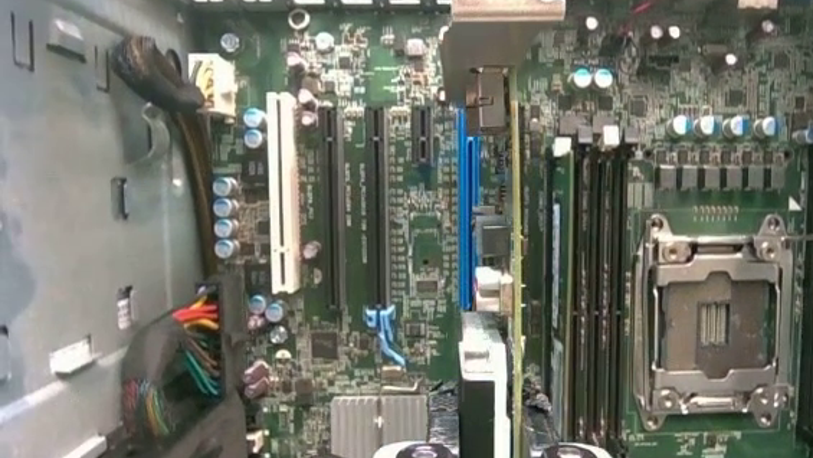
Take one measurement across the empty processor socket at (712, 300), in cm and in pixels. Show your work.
Physical size ≈ 8.3 cm
Edges: (712, 236), (712, 412)
Apparent size = 412 - 236 = 176 px
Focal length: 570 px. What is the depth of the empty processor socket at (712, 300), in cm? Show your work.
Depth = focal length * physical size / apparent size = 570 * 8.3 / 176 = 26.9 cm
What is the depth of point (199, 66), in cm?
22.4
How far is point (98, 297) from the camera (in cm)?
18.3
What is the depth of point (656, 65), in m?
0.247
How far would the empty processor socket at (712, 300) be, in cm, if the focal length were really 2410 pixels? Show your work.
Depth = focal length * physical size / apparent size = 2410 * 8.3 / 176 = 113.7 cm
